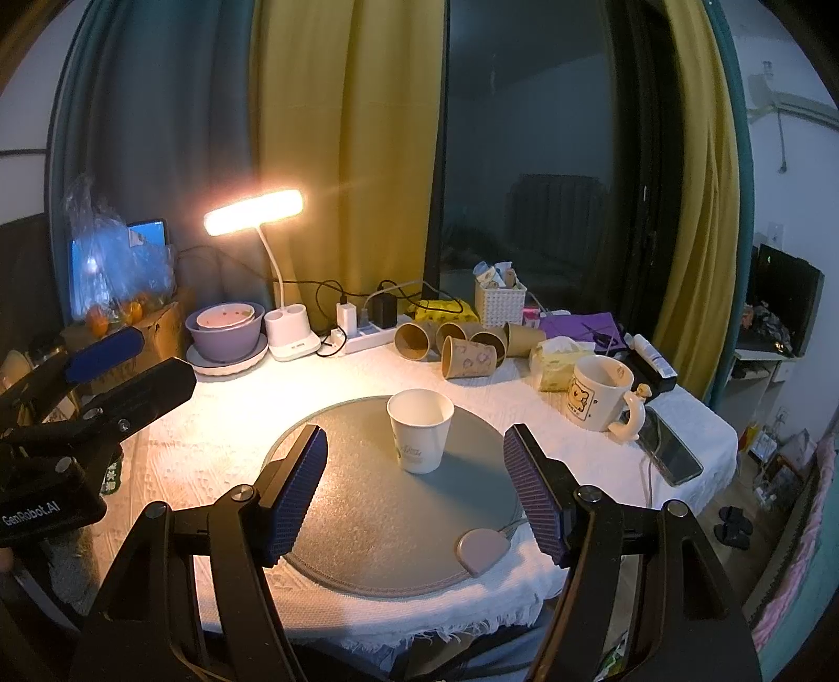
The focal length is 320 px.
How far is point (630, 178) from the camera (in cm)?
89.3
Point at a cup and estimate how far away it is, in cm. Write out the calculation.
Position in the image: (420, 415)
Edges: (420, 389), (420, 473)
Size in the image = 473 − 389 = 84 px
Actual size ≈ 9.9 cm
Depth = focal length × actual size / size in the image = 320 × 9.9 / 84 = 37.7 cm
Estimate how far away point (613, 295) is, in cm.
111.3
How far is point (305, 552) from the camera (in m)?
0.251
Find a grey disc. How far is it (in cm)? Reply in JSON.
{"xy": [383, 529], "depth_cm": 28.6}
